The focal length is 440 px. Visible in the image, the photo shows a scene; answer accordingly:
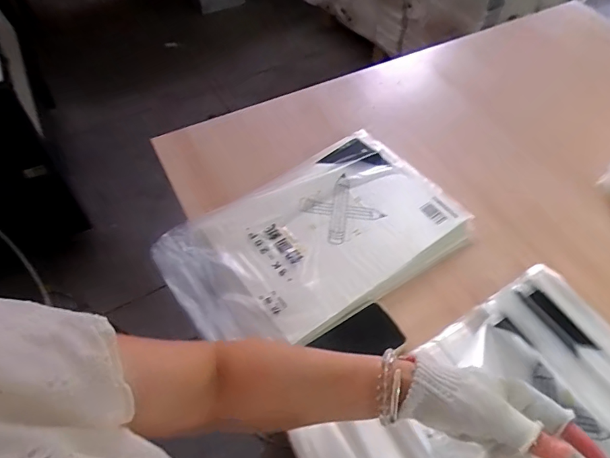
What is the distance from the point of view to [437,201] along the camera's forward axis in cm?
77.2

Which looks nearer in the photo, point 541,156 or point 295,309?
point 295,309

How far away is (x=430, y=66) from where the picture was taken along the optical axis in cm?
110.3

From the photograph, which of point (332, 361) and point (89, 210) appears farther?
point (89, 210)

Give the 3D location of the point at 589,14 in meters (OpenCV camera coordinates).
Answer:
(0.804, -0.606, 1.252)

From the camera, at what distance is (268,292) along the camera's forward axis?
0.665 meters

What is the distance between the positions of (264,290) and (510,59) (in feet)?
3.224

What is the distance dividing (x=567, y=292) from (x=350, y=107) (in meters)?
0.568

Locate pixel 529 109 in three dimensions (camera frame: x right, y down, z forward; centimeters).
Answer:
(62.4, -33.2, 123.2)

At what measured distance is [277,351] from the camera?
391 millimetres

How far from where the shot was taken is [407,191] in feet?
2.554

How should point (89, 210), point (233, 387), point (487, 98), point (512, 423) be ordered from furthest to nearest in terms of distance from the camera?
1. point (89, 210)
2. point (487, 98)
3. point (233, 387)
4. point (512, 423)

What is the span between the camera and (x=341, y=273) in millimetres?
685

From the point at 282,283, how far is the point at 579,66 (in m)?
1.124

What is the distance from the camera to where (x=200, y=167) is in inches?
37.15

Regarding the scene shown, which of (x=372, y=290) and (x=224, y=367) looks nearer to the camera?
(x=224, y=367)

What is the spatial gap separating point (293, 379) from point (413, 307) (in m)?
0.339

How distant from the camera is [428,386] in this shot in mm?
360

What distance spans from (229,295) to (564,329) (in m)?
0.493

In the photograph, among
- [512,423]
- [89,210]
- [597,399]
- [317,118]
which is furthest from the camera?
[89,210]

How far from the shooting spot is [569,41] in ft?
4.068

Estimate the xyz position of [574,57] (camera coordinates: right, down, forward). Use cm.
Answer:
(75.6, -48.2, 124.4)

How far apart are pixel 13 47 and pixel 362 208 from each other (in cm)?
153.8
